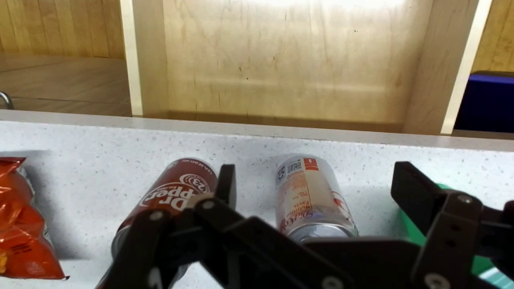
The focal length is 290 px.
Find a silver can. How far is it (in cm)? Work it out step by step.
Location: (311, 197)
Endpoints: (275, 200), (342, 193)
Apparent size = sqrt((342 - 275)**2 + (200 - 193)**2) = 67 px
True size ~ 5.3 cm
Distance = focal length * true size / apparent size = 290 * 5.3 / 67 = 22.9 cm
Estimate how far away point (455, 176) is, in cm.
28.6
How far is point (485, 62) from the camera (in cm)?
100.2
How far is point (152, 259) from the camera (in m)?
0.086
